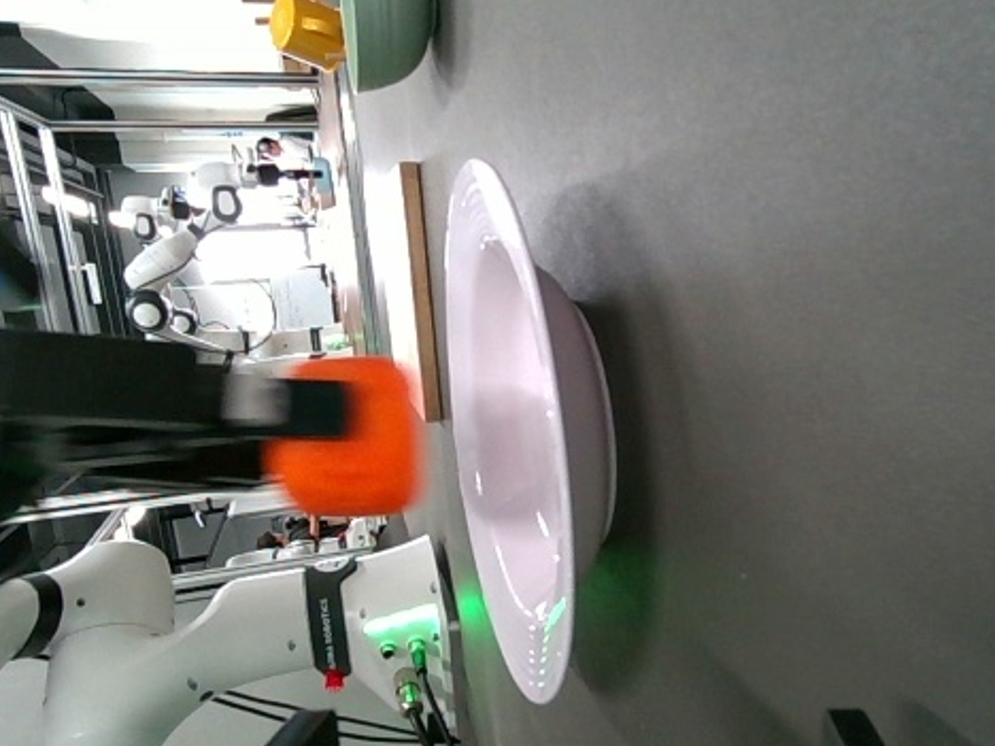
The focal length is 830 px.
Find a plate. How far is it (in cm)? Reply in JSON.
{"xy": [538, 464], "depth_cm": 37.2}
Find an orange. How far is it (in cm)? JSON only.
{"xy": [358, 434], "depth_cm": 29.3}
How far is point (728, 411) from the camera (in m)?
0.215
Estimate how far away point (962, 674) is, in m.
0.144
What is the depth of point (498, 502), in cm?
40.8
